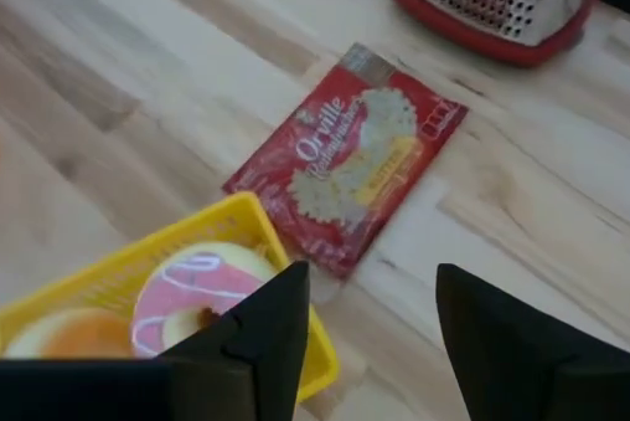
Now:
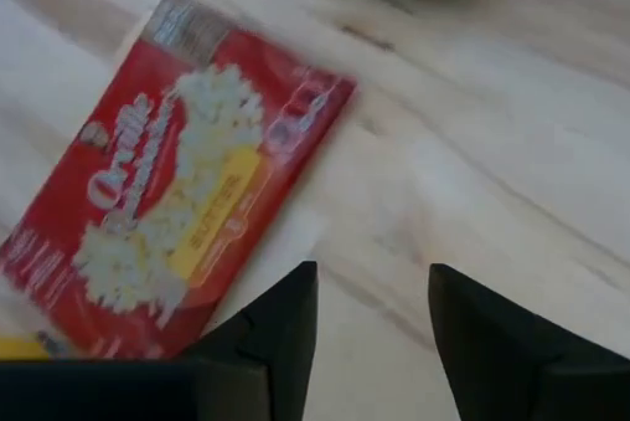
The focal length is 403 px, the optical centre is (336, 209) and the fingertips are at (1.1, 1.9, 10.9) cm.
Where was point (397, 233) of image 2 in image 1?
[492, 194]
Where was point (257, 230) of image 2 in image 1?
[413, 181]
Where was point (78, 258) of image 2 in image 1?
[290, 189]
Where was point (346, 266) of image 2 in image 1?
[462, 211]
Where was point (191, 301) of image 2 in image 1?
[371, 217]
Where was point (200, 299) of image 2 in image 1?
[377, 217]
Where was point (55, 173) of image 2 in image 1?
[272, 136]
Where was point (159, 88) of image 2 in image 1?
[349, 95]
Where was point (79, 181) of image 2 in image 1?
[291, 142]
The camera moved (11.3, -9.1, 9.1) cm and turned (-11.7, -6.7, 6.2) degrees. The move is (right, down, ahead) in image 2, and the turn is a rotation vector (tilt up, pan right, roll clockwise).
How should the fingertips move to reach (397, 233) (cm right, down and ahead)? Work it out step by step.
Match in image 1: (492, 194)
Lens distortion: small
Without the rotation = (492, 194) rotated by (11.7, 6.7, -6.2) degrees = (548, 85)
Disparity in x = 548 - 397 = 151 px
Pixels from centre = 548 - 336 = 212 px
Depth = (focal length * move right - pixels from centre * move ahead) / disparity = (403 * 11.3 - 212 * 9.1) / 151 = (4553.9 - 1929.2) / 151 = 2624.7 / 151 = 17.4 cm
Right of the camera = (x - centre x) * depth / focal length = (397 - 336) * 17.4 / 403 = 2.6 cm
Down from the camera = (y - centre y) * depth / focal length = (233 - 209) * 17.4 / 403 = 1.0 cm
Offset = (right, down, depth) - fingertips = (2.6, 1.0, 17.4) - (1.1, 1.9, 10.9) = (1.5, -0.9, 6.5) cm
Between the fingers? no
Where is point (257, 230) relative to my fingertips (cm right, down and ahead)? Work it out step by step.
Match in image 1: (413, 181)
Lens distortion: small
Without the rotation = (413, 181) rotated by (11.7, 6.7, -6.2) degrees = (459, 82)
Disparity in x = 459 - 257 = 202 px
Pixels from centre = 459 - 336 = 123 px
Depth = (focal length * move right - pixels from centre * move ahead) / disparity = (403 * 11.3 - 123 * 9.1) / 202 = (4553.9 - 1119.3) / 202 = 3434.6 / 202 = 17.0 cm
Right of the camera = (x - centre x) * depth / focal length = (257 - 336) * 17.0 / 403 = -3.3 cm
Down from the camera = (y - centre y) * depth / focal length = (230 - 209) * 17.0 / 403 = 0.9 cm
Offset = (right, down, depth) - fingertips = (-3.3, 0.9, 17.0) - (1.1, 1.9, 10.9) = (-4.4, -1.0, 6.1) cm
Between the fingers? no
